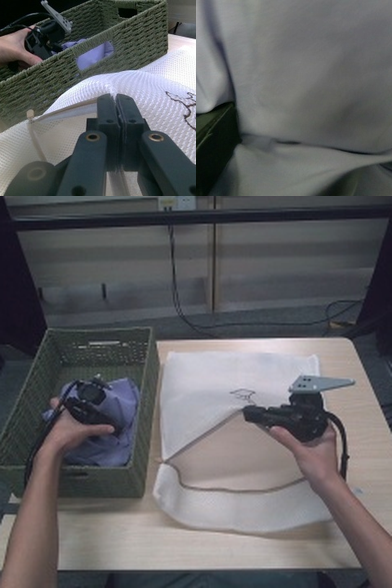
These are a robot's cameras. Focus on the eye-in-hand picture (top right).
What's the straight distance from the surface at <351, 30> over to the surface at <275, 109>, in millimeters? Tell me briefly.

From the surface at <351, 30> to the surface at <275, 109> it is 43 mm.

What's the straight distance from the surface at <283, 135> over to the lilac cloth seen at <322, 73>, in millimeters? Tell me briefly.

From the surface at <283, 135> to the lilac cloth seen at <322, 73> it is 32 mm.

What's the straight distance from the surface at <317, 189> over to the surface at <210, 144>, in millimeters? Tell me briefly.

From the surface at <317, 189> to the surface at <210, 144> it is 45 mm.

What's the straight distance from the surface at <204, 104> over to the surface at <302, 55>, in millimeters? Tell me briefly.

From the surface at <204, 104> to the surface at <302, 55> it is 49 mm.

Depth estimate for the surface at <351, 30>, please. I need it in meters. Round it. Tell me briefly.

The surface at <351, 30> has a depth from the camera of 0.06 m.

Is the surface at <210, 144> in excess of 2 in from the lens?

yes

